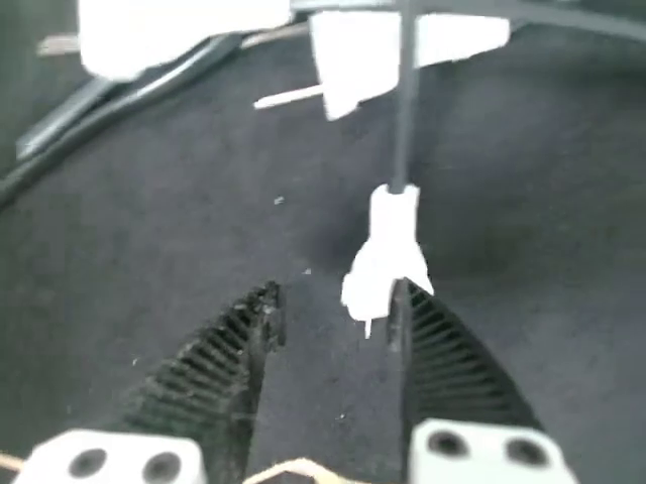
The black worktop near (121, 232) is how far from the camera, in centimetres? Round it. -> Around 13 cm.
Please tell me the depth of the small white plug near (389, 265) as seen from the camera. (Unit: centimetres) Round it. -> Close to 12 cm.
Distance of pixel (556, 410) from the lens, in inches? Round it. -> Estimated at 6 in.
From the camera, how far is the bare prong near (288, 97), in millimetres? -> The depth is 108 mm.
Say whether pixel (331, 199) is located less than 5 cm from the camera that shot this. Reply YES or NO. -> NO
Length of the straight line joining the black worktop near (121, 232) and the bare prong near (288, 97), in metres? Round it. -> Straight line: 0.06 m.
